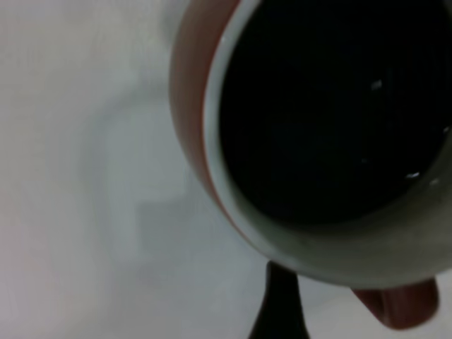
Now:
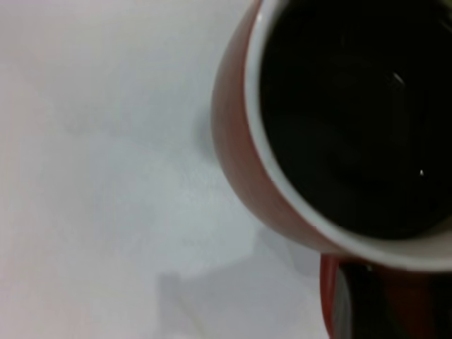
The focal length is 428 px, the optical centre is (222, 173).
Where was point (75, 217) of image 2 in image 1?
out of view
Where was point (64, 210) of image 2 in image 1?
out of view
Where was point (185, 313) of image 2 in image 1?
out of view
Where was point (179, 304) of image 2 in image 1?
out of view
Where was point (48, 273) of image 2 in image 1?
out of view
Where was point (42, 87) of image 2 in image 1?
out of view
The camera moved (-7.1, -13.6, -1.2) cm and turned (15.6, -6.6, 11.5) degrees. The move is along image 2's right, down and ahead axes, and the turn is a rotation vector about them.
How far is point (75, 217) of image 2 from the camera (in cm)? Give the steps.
In image 1: out of view, so can't triangulate
Depth by eye ~ 19.7 cm
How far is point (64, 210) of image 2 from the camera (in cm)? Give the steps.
In image 1: out of view, so can't triangulate
Depth by eye ~ 19.7 cm
